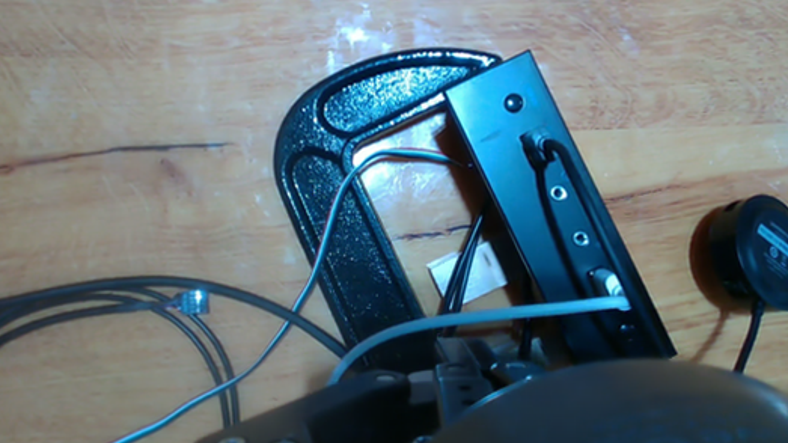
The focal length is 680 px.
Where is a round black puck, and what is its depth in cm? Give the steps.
Location: (761, 253)
Endpoints: (747, 199), (774, 307)
Apparent size = √((774 - 747)² + (307 - 199)²) = 111 px
Physical size ≈ 5.5 cm
Distance = focal length · physical size / apparent size = 680 · 5.5 / 111 = 33.7 cm
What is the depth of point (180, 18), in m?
0.393
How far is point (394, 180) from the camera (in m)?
0.385
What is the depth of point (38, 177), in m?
0.394
